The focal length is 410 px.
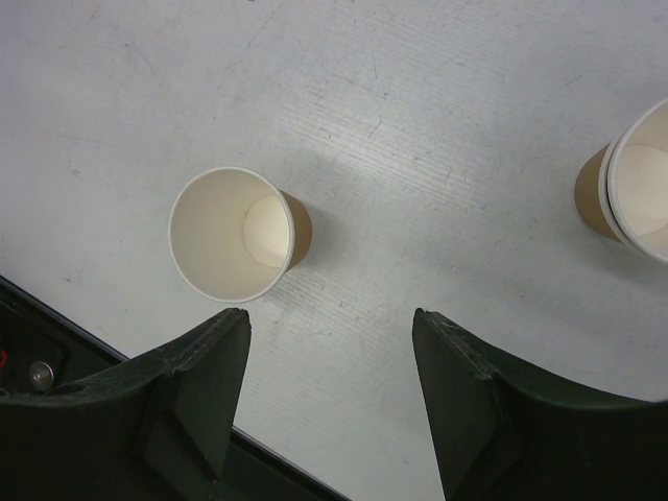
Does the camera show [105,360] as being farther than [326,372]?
Yes

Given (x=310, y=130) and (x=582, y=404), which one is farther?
(x=310, y=130)

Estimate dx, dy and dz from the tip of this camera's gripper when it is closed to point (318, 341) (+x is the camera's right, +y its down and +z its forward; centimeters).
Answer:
(-0.8, 5.9, 19.6)

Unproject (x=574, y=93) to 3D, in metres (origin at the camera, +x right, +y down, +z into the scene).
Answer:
(0.172, -0.111, 0.289)

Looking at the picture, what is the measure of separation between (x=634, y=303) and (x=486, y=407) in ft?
0.91

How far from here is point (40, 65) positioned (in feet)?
1.31

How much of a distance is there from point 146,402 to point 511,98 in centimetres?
31.3

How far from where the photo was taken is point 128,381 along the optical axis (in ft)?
0.26

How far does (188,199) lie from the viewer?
0.890 ft

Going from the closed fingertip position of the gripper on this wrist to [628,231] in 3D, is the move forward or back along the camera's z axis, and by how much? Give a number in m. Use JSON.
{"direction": "forward", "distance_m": 0.050}

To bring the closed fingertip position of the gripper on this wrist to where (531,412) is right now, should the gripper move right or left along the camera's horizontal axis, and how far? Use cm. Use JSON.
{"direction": "right", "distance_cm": 3.4}

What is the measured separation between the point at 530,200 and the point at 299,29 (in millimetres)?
228

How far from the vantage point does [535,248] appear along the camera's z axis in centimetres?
30.1

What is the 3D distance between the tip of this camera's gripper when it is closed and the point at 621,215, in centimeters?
15.6

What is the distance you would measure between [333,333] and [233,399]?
21.6 cm

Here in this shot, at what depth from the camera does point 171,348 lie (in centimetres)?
10.0

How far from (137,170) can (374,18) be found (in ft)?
0.81

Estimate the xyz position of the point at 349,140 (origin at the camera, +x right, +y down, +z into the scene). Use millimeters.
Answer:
(14, -87, 330)

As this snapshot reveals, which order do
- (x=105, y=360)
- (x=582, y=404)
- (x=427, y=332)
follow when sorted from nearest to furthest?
1. (x=582, y=404)
2. (x=427, y=332)
3. (x=105, y=360)

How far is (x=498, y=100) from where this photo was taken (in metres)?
0.30

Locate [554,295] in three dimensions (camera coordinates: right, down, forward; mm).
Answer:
(164, 34, 299)

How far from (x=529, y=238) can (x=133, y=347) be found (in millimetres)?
363

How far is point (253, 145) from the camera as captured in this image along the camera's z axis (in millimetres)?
350

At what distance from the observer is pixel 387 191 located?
1.065ft

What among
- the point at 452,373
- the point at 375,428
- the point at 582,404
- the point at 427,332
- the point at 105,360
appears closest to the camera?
the point at 582,404

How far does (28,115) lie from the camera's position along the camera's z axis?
0.41 metres

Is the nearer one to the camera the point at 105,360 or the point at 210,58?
the point at 210,58
